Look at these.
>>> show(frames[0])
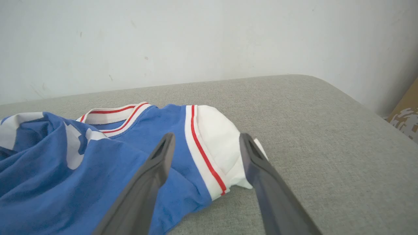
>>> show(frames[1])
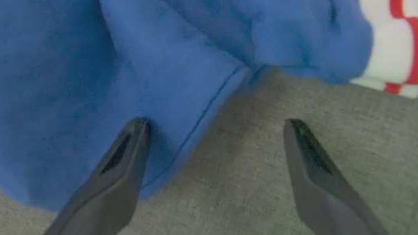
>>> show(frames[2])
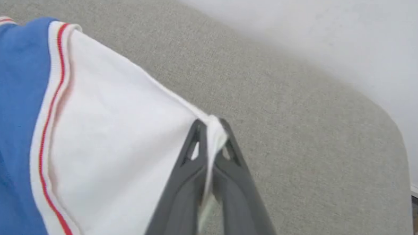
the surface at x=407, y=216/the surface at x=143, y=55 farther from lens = The surface at x=407, y=216
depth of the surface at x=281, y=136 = 30.2 cm
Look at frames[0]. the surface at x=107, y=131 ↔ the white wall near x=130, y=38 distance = 31.6 cm
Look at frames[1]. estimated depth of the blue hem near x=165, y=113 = 10.8 cm
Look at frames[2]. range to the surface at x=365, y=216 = 30.0 cm
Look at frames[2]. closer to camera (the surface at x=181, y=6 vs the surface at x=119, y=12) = The surface at x=119, y=12
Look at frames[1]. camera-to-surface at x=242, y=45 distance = 10.8 cm
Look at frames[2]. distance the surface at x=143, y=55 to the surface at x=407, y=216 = 37.3 cm
